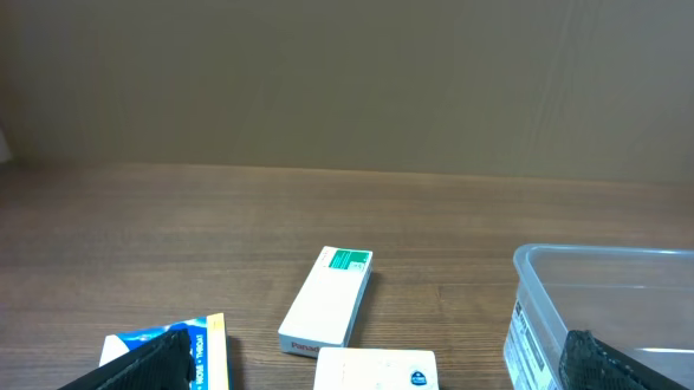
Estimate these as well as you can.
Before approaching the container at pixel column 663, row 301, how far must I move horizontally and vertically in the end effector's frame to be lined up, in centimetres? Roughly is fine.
The alignment correction needed for the container at pixel column 663, row 301 in the gripper's frame is 22 cm to the right and 12 cm down.
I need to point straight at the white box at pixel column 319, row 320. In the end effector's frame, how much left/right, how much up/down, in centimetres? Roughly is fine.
To line the gripper up with the white box at pixel column 319, row 320 in its own frame, it should move 5 cm to the left and 14 cm down.
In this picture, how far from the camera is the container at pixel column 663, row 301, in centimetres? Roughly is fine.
30 cm.
